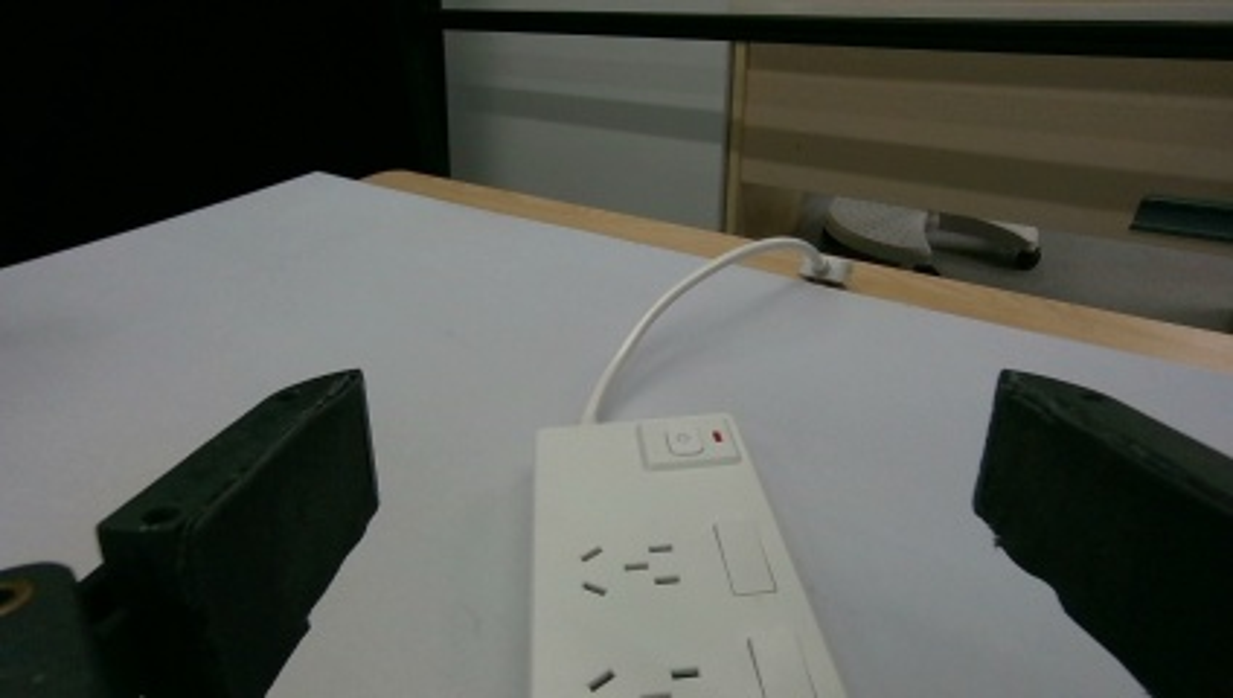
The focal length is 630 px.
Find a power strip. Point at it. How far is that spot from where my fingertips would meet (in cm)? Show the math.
Where the fingertips would meet: at (665, 385), depth ≈ 11.2 cm
Power strip: at (673, 615), depth ≈ 18.9 cm
Ahead = object depth − fingertip depth = 18.9 − 11.2 = 7.7 cm
Right of the fingertips ≈ 0.9 cm
Down from the fingertips ≈ 7.3 cm
Distance = √(ahead² + right² + down²) = √(7.7² + 0.9² + 7.3²) = 10.6 cm
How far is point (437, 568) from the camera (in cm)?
23.5
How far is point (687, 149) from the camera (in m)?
1.55
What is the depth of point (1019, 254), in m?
1.78
